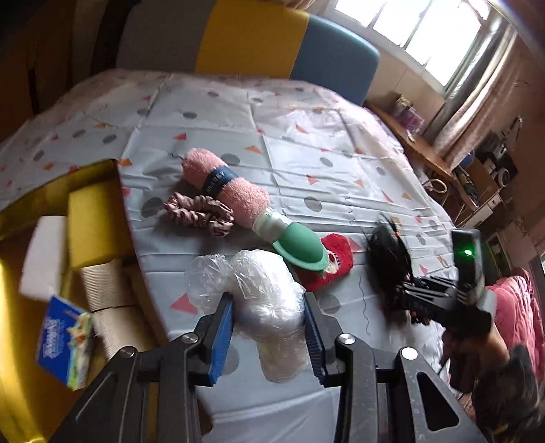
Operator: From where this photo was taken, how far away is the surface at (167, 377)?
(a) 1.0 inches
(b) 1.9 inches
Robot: b
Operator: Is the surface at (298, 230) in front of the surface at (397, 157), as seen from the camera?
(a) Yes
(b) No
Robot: a
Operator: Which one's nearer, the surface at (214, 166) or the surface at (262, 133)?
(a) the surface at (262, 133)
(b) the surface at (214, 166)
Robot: b
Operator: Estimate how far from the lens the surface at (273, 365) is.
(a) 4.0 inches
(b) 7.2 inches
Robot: a
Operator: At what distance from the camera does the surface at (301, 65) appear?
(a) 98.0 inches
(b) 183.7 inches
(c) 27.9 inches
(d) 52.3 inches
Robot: c
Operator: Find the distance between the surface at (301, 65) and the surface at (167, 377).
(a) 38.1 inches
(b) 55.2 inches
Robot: a
